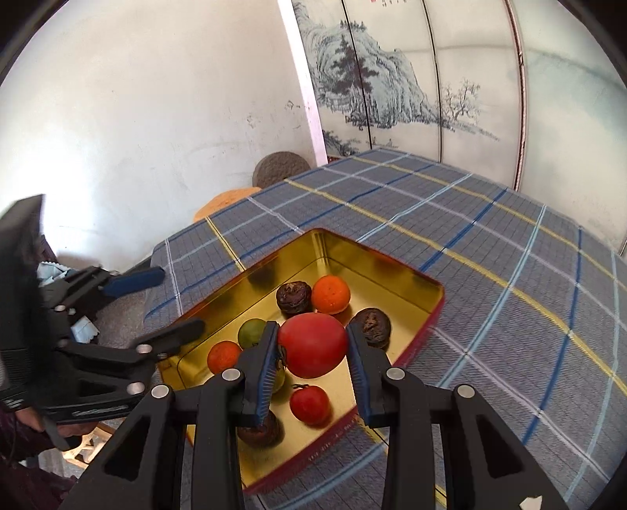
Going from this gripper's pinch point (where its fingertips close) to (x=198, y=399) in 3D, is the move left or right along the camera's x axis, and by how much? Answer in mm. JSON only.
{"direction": "left", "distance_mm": 38}

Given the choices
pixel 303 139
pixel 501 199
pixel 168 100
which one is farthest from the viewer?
pixel 303 139

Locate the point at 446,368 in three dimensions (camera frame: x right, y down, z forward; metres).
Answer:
(0.119, 0.089, 0.178)

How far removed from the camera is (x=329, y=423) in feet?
0.547

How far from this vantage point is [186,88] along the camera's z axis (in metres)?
1.060

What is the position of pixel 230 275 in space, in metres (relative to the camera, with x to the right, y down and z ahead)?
(-0.118, 0.012, 0.335)

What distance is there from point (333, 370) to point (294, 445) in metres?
0.076

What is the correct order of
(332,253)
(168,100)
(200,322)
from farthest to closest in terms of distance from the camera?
(168,100)
(332,253)
(200,322)

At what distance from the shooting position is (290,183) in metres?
0.570

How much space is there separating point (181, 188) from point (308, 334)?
167.8 centimetres

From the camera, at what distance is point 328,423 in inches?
6.56

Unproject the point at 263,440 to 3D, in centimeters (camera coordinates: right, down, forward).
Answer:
(-3.7, 13.3, 14.9)

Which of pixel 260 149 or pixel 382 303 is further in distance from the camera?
pixel 260 149

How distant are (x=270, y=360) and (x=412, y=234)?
302 mm

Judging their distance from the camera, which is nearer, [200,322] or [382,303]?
[200,322]

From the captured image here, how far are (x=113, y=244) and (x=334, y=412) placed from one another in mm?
1833

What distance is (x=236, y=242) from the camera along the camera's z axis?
401 mm

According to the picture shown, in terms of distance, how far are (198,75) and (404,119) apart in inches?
51.10

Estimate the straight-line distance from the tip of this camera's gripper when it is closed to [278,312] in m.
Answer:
0.144

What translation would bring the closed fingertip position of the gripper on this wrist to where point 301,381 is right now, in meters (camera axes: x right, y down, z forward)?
(-0.011, 0.066, 0.071)

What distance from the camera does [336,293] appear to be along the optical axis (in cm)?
23.3

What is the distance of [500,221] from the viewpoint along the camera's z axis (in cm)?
31.6

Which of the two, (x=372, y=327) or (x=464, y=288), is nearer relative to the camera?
(x=372, y=327)

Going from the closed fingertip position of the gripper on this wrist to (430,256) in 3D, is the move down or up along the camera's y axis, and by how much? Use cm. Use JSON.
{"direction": "up", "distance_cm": 5.1}

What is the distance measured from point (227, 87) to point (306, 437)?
1.784 meters

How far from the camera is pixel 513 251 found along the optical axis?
0.259 m

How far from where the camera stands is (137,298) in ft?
4.574
